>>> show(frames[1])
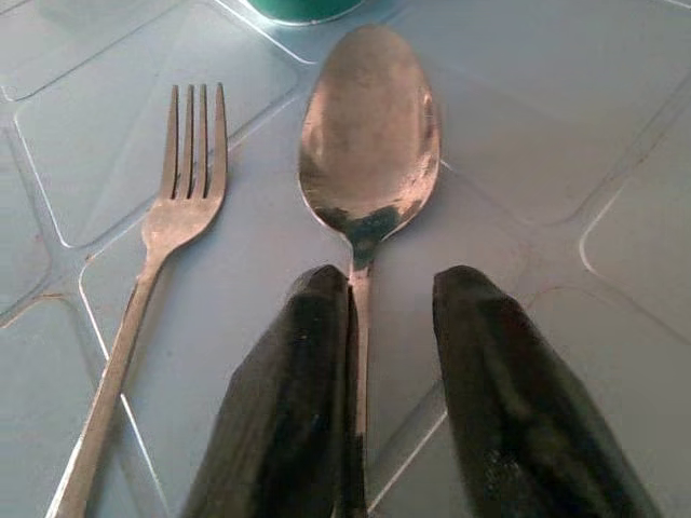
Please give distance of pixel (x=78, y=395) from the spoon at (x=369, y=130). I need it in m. 0.101
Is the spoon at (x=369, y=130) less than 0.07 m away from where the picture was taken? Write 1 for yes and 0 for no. 0
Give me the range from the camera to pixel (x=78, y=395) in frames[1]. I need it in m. 0.107
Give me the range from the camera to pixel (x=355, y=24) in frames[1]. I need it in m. 0.174
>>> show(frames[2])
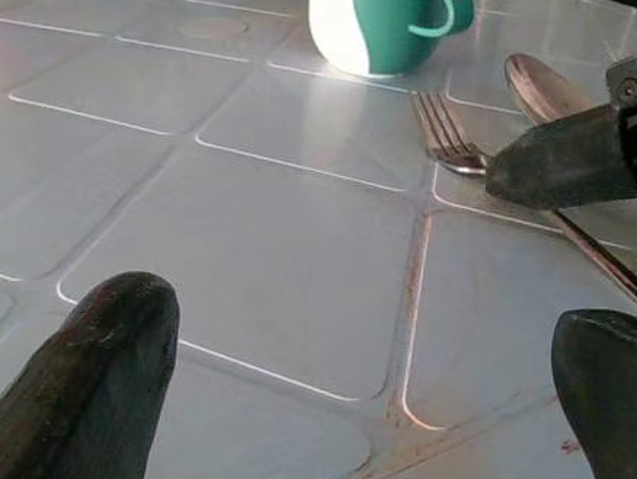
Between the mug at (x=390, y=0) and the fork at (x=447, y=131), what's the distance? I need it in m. 0.076
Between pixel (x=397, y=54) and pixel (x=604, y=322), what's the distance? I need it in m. 0.259
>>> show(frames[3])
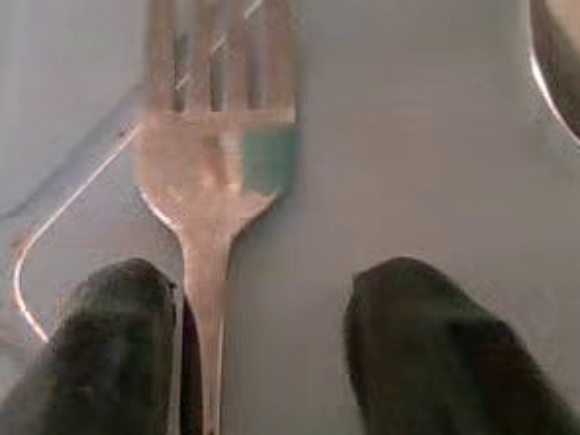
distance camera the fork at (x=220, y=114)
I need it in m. 0.115
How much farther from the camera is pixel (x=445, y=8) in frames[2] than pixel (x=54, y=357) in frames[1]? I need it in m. 0.191
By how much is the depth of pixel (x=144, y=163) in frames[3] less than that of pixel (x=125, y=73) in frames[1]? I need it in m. 0.074
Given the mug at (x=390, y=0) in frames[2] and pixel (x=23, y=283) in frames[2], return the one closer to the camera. pixel (x=23, y=283) in frames[2]
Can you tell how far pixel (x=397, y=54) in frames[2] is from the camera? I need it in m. 0.322
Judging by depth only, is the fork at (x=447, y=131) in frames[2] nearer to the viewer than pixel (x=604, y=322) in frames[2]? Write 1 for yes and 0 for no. 0
